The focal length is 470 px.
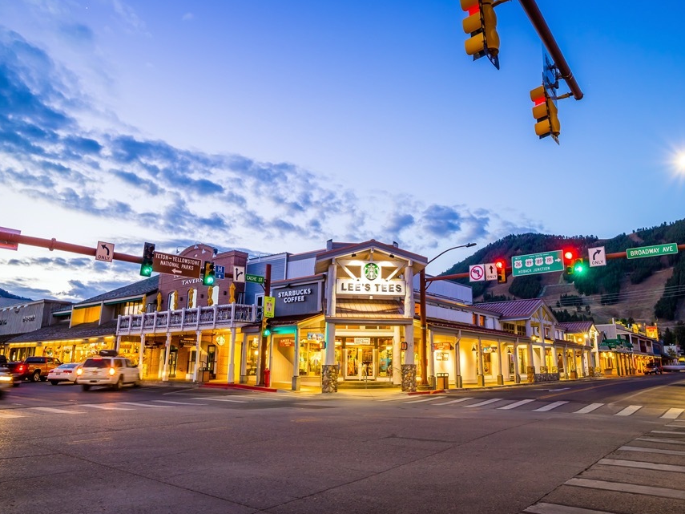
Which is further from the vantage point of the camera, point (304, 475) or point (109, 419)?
point (109, 419)

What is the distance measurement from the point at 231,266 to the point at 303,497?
34804 mm

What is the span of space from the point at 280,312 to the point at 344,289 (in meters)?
8.56

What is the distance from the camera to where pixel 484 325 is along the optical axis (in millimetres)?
48880

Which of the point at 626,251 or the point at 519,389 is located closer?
the point at 626,251

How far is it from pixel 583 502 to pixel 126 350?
49709mm

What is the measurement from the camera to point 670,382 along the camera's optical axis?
140 ft

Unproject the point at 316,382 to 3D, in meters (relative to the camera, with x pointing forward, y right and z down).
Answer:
(34.77, -1.73, 9.06)

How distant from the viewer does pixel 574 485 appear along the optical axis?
6718mm

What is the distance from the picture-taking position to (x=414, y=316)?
3244cm

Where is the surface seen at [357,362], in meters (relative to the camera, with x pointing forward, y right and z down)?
(35.11, 1.22, 7.76)

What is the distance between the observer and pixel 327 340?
30689 millimetres

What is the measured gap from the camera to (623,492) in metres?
6.27

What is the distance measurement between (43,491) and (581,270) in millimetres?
21829

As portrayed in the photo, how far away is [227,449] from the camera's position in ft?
33.0

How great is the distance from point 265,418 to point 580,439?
933 centimetres

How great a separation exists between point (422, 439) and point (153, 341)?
4063cm

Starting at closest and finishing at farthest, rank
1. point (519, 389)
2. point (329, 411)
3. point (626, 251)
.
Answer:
point (329, 411), point (626, 251), point (519, 389)

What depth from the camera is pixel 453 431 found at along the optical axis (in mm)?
12405

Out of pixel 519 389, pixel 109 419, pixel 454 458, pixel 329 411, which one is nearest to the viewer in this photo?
pixel 454 458

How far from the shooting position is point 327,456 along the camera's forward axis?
29.9ft

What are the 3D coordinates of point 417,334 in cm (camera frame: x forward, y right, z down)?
(3250, 526, 535)

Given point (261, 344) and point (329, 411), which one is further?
point (261, 344)
